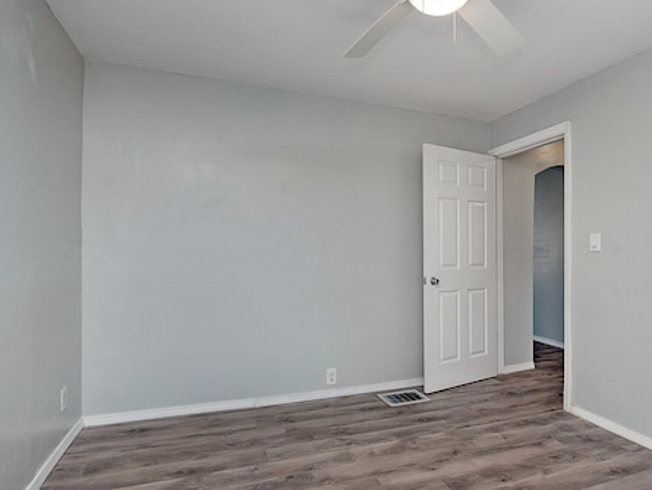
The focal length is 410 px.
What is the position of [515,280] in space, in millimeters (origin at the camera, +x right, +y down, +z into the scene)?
(1844, 346, 3823)

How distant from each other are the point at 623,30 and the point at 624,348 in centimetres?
190

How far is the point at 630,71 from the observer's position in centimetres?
240

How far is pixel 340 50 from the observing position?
2.53 metres

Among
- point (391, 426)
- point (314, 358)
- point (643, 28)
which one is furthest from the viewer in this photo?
point (314, 358)

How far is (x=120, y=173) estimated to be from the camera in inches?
113

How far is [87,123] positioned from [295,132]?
4.56 feet

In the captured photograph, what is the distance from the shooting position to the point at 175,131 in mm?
2962

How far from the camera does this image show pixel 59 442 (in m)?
2.41

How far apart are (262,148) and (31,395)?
201 cm

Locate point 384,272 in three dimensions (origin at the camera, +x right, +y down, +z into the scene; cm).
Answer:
(51, 23, 343)

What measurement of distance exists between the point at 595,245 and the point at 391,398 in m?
1.87

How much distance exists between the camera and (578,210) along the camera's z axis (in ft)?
9.15

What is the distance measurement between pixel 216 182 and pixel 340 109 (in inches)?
45.8

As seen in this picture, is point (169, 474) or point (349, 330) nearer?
point (169, 474)

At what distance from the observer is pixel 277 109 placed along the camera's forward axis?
317 cm

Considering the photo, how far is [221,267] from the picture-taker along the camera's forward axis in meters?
3.05

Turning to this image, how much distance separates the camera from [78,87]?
2695 mm

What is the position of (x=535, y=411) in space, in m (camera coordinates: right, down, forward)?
(1.52, 1.20, 2.86)

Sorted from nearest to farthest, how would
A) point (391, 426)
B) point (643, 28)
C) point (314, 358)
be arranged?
1. point (643, 28)
2. point (391, 426)
3. point (314, 358)

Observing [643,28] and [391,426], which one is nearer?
[643,28]

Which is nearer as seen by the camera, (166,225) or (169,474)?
(169,474)

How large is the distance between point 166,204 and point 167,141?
1.46 feet
